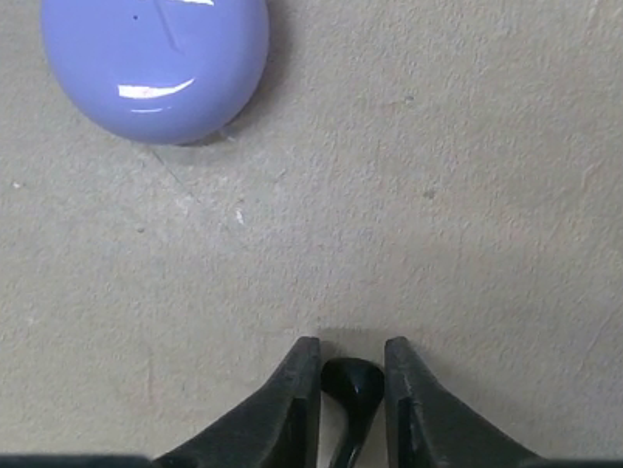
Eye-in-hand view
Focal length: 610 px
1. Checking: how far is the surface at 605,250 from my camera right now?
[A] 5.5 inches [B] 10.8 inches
[A]
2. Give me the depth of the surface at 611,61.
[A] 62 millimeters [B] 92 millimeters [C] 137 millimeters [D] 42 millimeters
[C]
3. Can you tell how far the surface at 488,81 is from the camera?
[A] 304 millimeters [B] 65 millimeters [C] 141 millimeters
[C]
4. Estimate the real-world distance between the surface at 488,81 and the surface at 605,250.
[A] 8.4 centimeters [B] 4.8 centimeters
[B]
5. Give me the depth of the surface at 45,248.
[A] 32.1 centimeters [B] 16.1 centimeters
[B]
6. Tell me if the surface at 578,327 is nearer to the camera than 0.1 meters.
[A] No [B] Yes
[A]
